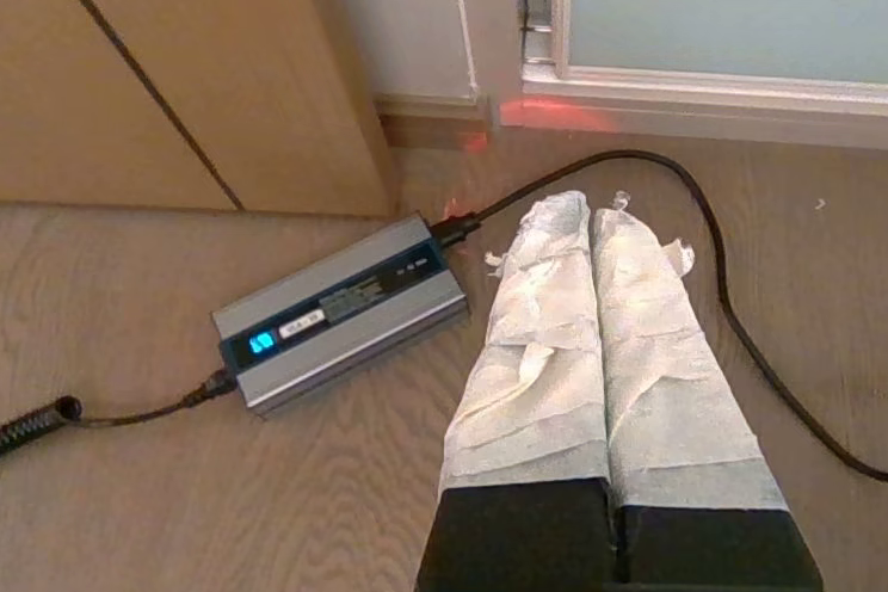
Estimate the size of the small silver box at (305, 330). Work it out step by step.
Physical size ≈ 22.9 cm
Edges: (227, 369), (446, 261)
Size in pixels = √((446 - 227)² + (369 - 261)²) = 244 px
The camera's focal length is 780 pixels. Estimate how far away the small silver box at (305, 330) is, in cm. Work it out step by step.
Distance from the camera = focal length × physical size / size in pixels = 780 × 22.9 / 244 = 73.2 cm
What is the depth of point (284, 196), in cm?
79.1
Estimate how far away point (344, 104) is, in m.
0.640
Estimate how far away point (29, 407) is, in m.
0.782
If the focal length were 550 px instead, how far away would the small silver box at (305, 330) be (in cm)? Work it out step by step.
Distance from the camera = focal length × physical size / size in pixels = 550 × 22.9 / 244 = 51.6 cm
